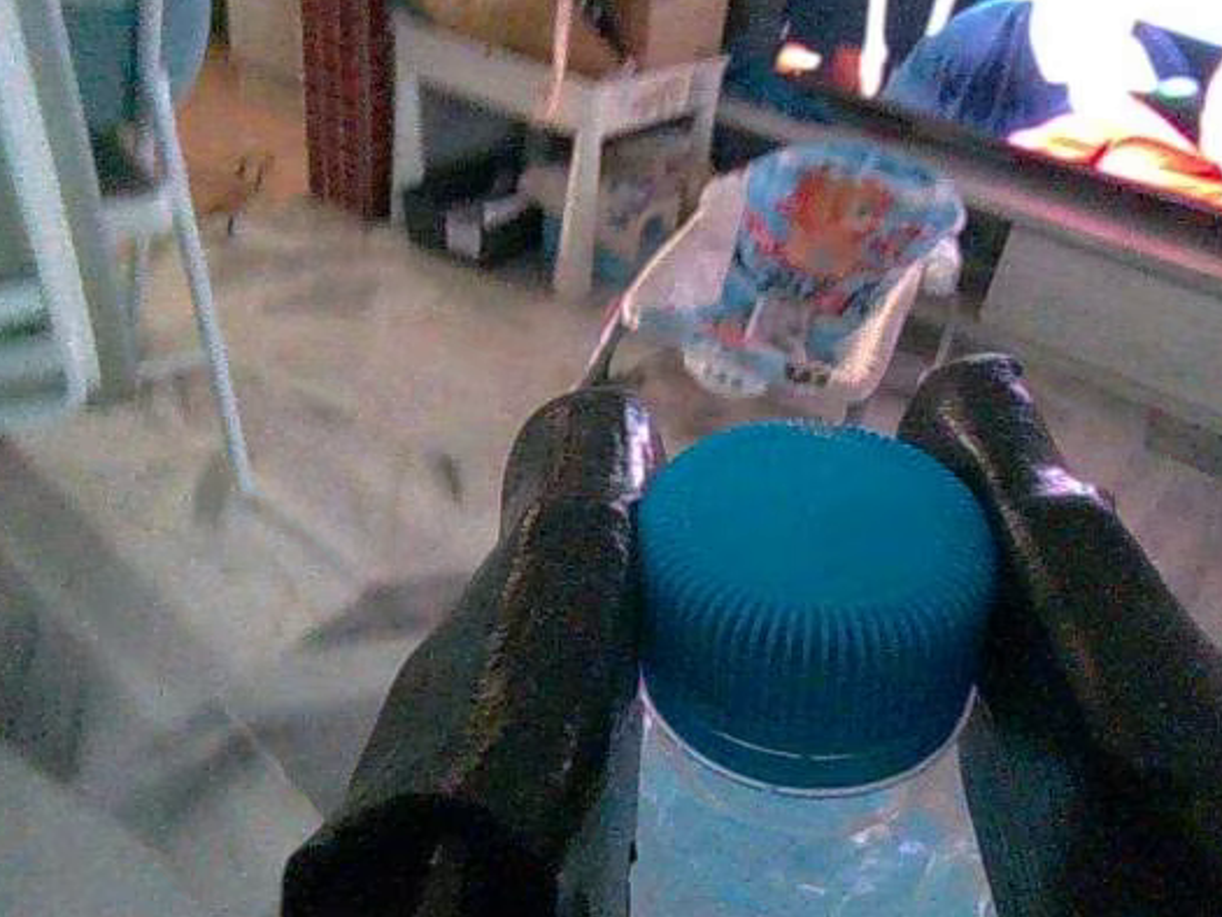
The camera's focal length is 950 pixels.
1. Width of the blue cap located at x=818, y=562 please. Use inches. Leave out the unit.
1.0
